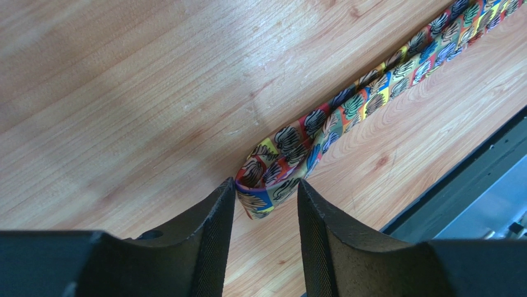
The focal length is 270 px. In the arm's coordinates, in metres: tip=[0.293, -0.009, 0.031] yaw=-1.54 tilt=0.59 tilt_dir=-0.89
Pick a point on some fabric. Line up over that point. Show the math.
Fabric: pixel (284, 158)
Where the gripper would land: (256, 173)
Gap right in the image ≈ 0.021 m
Gap up in the image ≈ 0.003 m
Image right, in the arm's axes = (cos(yaw), sin(yaw)) = (cos(-1.54), sin(-1.54)) = (0.031, -1.000)
Image up, in the arm's axes = (-sin(yaw), cos(yaw)) = (1.000, 0.031)
Move = gap right × image right + gap up × image up = 0.021 × (0.031, -1.000) + 0.003 × (1.000, 0.031) = (0.004, -0.021) m
Target = tip + move = (0.293, -0.009) + (0.004, -0.021) = (0.297, -0.030) m
Distance to move = √(0.004² + (-0.021)²) = 0.021 m
Lined up before moving (within 0.02 m)? 0.021 ≥ 0.02, so no
